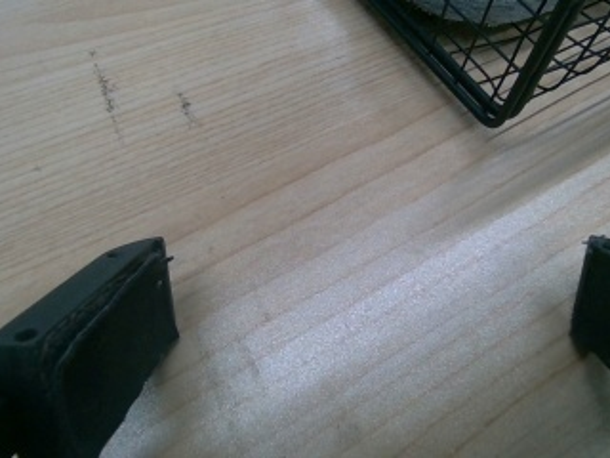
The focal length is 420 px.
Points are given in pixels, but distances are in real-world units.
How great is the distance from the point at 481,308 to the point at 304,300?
43 mm

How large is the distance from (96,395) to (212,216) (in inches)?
2.24

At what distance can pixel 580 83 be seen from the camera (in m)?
0.127

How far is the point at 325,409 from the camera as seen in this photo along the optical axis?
0.090 metres

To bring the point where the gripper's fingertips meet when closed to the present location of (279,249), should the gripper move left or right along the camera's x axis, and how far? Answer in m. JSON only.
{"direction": "left", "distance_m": 0.023}

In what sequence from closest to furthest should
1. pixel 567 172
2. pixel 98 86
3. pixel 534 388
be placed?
pixel 534 388, pixel 567 172, pixel 98 86

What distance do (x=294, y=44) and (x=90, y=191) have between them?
0.080m

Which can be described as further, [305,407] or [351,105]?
[351,105]

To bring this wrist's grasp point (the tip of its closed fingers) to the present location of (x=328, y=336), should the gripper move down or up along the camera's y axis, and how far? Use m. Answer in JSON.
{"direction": "down", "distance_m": 0.018}

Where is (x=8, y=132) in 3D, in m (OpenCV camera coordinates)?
(-0.090, -0.029, 0.130)

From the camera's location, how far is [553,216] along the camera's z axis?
4.21 inches

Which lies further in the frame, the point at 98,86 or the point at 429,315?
the point at 98,86

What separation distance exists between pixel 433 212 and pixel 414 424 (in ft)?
0.173

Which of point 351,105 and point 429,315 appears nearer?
point 429,315

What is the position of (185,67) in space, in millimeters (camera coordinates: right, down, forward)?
(-39, -53, 139)

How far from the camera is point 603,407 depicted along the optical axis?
0.086 m

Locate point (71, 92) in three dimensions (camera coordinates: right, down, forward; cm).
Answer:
(-7.5, -4.4, 13.7)

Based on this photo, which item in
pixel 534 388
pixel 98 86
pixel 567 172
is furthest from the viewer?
pixel 98 86

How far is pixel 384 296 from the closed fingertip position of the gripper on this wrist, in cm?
1.6

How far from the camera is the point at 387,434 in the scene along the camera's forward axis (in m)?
0.087

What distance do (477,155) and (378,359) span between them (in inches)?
2.56

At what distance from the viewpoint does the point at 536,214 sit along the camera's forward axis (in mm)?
108

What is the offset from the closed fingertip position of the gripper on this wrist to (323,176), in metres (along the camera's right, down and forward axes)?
(-0.011, -0.022, 0.004)

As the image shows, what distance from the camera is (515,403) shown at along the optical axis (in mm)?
88

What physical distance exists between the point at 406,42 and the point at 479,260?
0.262ft

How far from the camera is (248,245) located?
10.9 cm

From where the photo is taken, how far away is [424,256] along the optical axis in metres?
0.104
